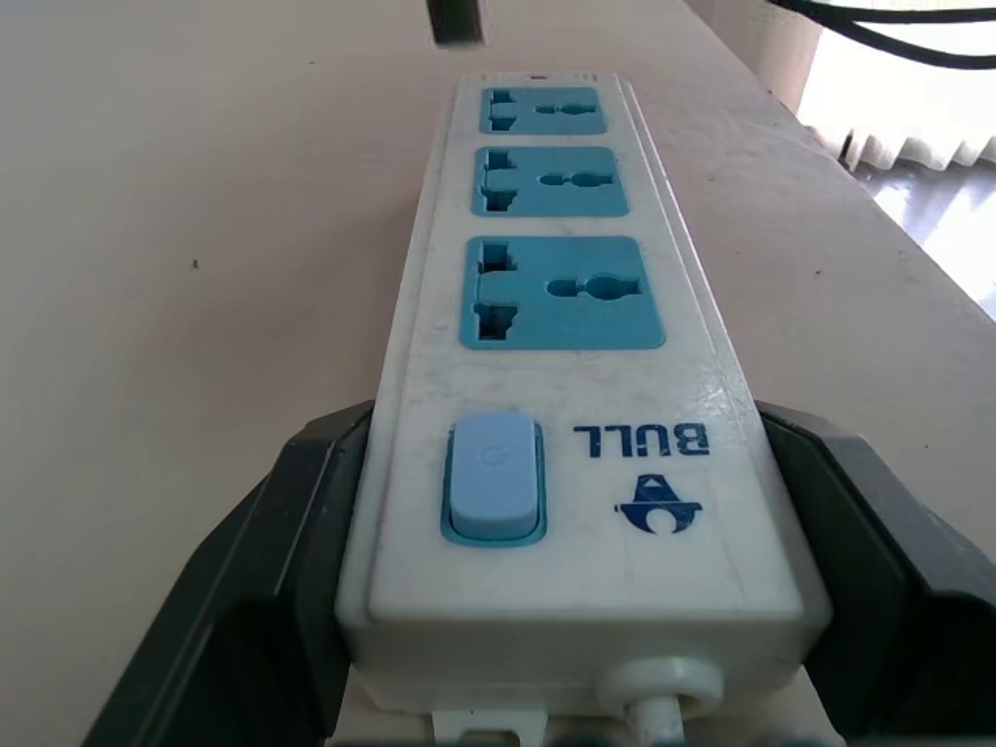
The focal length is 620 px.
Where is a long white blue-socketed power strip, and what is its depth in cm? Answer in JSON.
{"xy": [576, 540], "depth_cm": 7.3}
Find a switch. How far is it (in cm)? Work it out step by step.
Pixel: (495, 467)
Opposite edges: (448, 476), (539, 476)
Size in pixels = 539 − 448 = 91 px
Real size ≈ 1.1 cm
Distance = focal length × real size ÷ size in pixels = 620 × 1.1 ÷ 91 = 7.5 cm
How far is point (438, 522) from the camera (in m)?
0.075
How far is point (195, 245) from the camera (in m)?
0.169
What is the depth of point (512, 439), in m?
0.080
